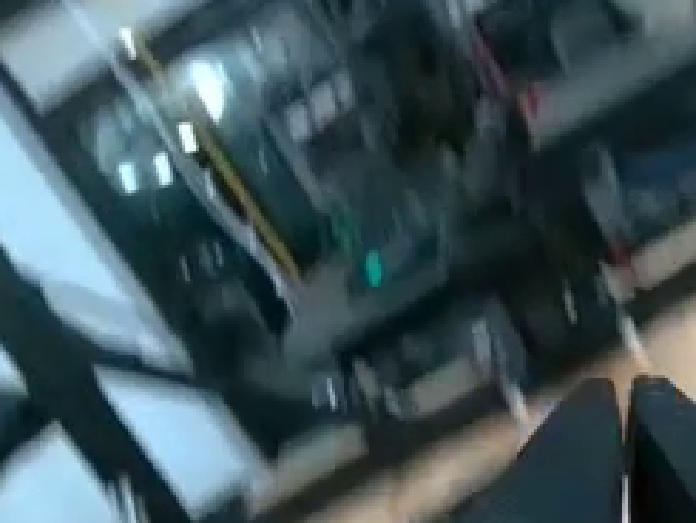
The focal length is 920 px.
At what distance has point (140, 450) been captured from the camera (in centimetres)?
80.8

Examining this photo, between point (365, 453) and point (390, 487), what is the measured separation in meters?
0.05

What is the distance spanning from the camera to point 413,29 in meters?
0.59

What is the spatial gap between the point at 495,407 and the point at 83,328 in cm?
34.2

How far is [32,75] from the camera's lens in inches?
169.24

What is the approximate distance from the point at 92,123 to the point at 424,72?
3851mm

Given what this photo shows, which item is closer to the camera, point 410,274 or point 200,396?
point 200,396

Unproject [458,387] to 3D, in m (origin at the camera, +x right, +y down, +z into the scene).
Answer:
(0.098, 0.110, 0.793)

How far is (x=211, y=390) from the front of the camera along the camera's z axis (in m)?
0.80

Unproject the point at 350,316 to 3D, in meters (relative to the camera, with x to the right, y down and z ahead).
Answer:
(0.010, 0.072, 1.208)

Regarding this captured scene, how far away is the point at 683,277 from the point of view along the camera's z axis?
744 mm

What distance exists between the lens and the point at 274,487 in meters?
0.86

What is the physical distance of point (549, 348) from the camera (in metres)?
0.76

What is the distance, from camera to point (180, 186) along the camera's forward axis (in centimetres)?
401.3

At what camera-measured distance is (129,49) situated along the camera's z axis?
4.26 meters

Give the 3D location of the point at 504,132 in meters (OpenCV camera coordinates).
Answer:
(0.125, -0.102, 0.715)

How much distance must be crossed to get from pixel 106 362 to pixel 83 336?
27 millimetres

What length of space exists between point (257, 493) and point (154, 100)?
11.731ft

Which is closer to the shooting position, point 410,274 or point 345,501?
point 345,501

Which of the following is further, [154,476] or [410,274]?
[410,274]

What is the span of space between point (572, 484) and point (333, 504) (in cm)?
76.0
